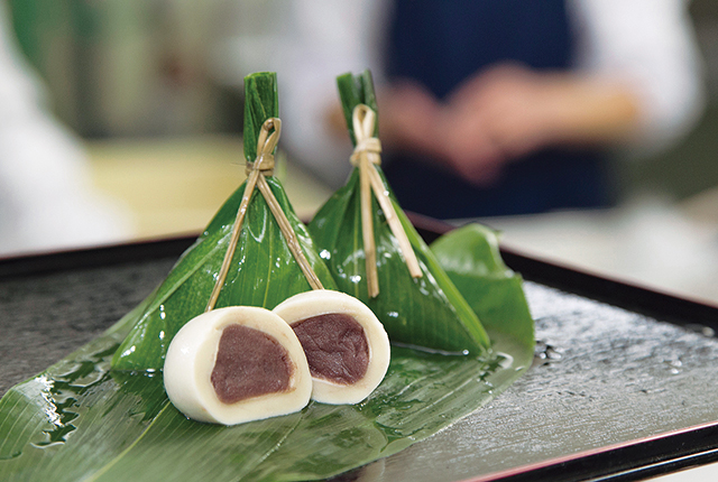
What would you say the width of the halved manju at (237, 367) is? 4.0 cm
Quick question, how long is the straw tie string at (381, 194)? 6.3 cm
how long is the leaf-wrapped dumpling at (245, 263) 9.7 cm
